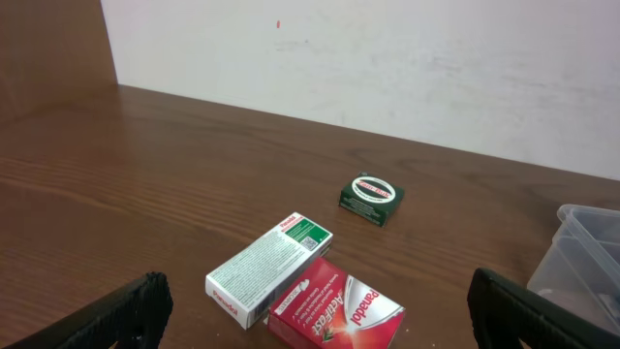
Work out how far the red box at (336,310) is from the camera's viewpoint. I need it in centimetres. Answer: ~24.4 centimetres.
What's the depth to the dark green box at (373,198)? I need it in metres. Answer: ~0.383 metres.
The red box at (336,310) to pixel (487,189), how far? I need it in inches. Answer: ~14.0 inches.
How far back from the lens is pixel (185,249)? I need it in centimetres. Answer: ~31.6 centimetres.
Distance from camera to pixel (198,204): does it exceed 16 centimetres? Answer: Yep.
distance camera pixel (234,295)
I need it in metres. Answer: ~0.249 metres.
